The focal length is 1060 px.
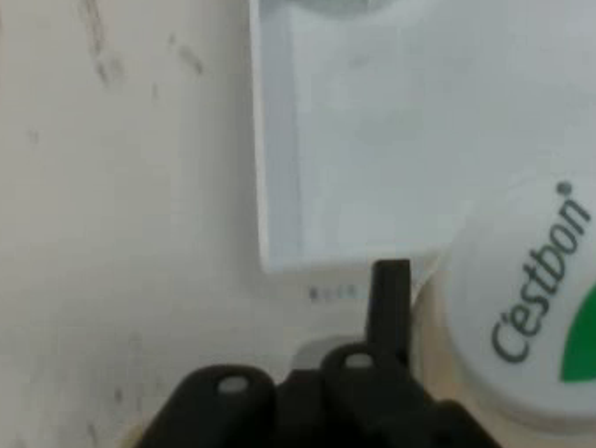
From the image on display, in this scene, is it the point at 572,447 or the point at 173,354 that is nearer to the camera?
the point at 572,447

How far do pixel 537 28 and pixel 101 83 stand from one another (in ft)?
0.640

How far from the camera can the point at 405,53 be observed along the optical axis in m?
0.461

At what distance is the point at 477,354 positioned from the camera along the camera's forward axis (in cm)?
16.1

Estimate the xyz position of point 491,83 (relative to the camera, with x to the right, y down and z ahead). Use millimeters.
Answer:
(83, -60, 450)

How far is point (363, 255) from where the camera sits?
1.162 feet

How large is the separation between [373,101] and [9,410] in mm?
196

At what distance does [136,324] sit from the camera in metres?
0.445

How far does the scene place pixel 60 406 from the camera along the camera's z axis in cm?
43.9

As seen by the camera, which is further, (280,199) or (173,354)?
(173,354)

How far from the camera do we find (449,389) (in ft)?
0.545

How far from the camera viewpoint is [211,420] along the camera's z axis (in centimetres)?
13.3

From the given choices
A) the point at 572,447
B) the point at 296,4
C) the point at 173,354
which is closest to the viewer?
the point at 572,447

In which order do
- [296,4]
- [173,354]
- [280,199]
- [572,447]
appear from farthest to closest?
[296,4]
[173,354]
[280,199]
[572,447]

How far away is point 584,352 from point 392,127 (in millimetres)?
301

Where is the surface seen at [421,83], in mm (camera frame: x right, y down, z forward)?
(53, -61, 455)

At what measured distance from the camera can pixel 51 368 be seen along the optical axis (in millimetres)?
445

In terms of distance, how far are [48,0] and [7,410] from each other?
0.188 metres

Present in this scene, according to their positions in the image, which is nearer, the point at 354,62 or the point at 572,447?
the point at 572,447

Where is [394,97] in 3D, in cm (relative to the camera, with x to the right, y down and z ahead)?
(4.2, -5.5, 45.5)

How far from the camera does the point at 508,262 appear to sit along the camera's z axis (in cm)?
16.7

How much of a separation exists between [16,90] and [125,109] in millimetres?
52

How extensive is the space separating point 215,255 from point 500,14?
16.2 cm
